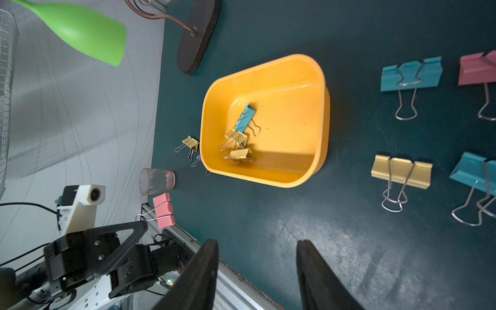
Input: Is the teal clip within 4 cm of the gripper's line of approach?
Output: Yes.
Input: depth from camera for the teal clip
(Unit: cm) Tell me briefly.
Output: From the lens, the teal clip is about 34.4 cm away.
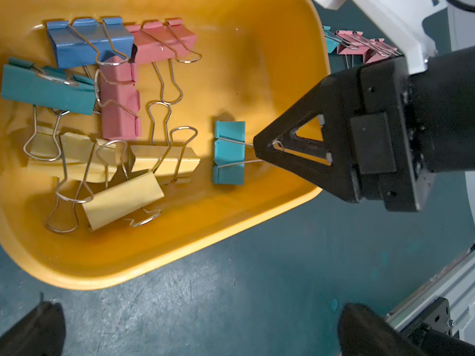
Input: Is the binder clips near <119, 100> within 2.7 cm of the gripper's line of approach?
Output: No.
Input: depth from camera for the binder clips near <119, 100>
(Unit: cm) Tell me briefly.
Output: From the lens, the binder clips near <119, 100> is about 19.5 cm away.
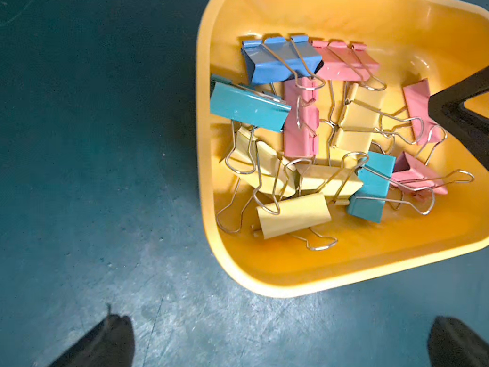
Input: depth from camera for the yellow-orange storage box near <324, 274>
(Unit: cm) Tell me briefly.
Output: From the lens, the yellow-orange storage box near <324, 274> is about 17.3 cm away.
